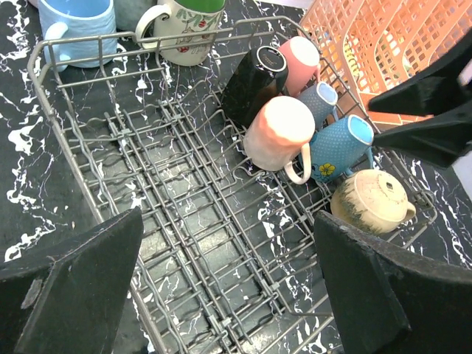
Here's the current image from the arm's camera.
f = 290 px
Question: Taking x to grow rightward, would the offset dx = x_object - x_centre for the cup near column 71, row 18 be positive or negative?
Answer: negative

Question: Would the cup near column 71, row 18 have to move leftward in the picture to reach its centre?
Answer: no

